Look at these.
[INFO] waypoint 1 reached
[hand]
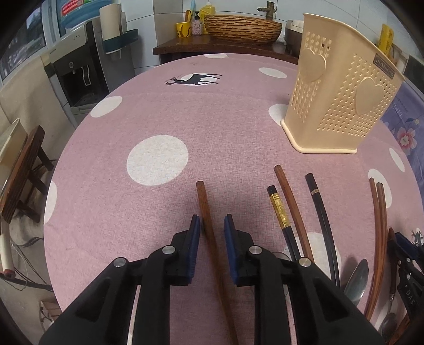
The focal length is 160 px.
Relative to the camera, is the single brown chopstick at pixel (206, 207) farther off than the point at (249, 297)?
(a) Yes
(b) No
a
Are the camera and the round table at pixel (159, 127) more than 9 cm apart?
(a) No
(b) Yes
b
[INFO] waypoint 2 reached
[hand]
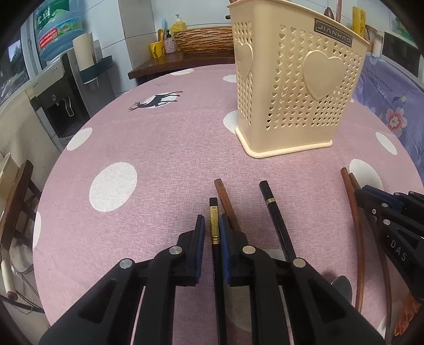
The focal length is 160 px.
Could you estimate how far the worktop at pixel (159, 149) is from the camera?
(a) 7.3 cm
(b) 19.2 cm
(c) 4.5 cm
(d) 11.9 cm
b
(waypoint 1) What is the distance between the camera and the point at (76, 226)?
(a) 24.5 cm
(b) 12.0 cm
b
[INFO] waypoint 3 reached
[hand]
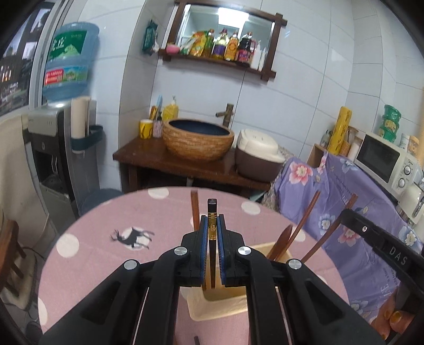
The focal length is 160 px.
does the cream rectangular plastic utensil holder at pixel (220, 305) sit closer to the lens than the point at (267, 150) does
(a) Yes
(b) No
a
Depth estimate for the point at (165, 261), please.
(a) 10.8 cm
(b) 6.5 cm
b
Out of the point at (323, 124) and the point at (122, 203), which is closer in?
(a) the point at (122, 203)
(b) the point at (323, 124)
a
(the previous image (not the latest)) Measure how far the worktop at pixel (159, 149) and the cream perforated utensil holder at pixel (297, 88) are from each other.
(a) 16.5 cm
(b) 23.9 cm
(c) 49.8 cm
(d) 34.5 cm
a
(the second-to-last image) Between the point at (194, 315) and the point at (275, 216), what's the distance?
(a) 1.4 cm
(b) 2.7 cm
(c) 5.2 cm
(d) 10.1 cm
d
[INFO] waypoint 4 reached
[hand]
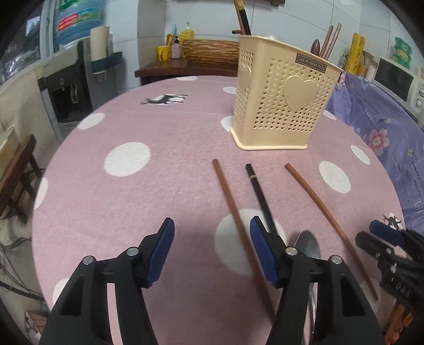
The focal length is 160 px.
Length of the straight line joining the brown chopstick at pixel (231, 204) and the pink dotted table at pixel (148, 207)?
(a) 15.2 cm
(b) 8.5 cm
b
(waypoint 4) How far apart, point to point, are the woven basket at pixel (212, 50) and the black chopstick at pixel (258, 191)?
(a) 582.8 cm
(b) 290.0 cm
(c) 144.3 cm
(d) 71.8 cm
d
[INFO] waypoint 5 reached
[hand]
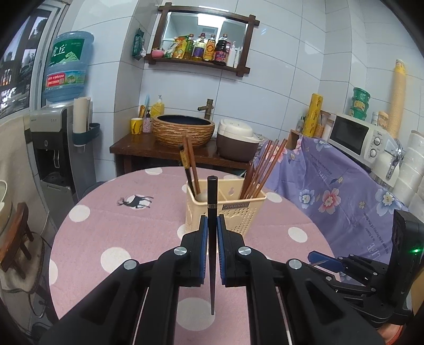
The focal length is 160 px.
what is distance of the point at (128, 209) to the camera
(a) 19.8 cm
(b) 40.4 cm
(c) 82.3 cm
b
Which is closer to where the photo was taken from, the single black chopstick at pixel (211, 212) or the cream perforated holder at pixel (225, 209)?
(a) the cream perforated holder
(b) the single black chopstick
b
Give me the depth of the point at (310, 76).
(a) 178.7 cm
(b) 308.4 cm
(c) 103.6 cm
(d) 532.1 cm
c
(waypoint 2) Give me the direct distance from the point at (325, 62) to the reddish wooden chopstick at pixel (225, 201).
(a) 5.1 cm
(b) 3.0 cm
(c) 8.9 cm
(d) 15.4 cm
d
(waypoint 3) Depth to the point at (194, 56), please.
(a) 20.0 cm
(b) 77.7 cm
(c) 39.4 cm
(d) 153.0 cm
b
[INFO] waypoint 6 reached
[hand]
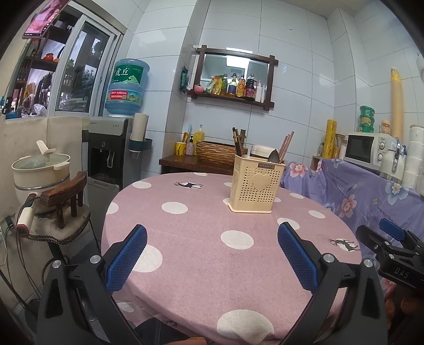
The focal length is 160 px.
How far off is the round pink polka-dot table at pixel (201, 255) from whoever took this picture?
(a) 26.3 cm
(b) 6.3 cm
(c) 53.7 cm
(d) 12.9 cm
a
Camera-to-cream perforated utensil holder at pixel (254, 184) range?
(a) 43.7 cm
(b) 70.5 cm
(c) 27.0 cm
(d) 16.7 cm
a
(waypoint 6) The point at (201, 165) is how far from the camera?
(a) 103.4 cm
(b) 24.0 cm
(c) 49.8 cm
a
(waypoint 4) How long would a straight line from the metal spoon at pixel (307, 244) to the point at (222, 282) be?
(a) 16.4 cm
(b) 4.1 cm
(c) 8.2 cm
c
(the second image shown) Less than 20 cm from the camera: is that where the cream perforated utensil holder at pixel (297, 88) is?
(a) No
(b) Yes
b
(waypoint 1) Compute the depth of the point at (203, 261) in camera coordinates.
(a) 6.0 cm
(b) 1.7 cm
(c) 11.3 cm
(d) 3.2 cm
c
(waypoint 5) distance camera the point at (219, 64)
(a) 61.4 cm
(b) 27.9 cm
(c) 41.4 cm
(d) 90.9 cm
d
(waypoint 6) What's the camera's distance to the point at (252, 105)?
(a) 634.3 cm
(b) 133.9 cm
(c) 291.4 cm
b
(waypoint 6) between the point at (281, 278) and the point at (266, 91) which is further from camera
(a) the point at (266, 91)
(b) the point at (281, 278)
a
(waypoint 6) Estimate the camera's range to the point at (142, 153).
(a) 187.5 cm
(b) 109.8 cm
b
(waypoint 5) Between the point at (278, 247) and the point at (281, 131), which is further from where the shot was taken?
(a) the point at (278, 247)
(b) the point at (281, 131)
b
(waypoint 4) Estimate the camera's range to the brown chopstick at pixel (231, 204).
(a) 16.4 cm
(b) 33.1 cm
a
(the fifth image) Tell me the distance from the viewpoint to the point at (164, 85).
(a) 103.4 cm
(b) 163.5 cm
a
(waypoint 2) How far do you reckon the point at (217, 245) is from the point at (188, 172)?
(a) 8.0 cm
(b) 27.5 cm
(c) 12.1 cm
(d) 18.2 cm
a
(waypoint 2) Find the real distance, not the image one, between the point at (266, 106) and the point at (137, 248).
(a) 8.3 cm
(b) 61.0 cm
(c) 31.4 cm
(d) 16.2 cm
d
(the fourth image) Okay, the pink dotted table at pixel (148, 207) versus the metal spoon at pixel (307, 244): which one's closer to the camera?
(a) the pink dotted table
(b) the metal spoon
b
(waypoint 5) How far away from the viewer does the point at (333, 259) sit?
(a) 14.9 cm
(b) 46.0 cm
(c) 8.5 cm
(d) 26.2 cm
a
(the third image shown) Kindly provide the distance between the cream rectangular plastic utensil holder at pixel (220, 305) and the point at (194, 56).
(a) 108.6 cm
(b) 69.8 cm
a
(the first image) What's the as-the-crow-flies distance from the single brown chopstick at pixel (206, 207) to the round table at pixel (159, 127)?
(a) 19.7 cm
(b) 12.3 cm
b
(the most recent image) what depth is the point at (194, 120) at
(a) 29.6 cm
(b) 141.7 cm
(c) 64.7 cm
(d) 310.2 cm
b
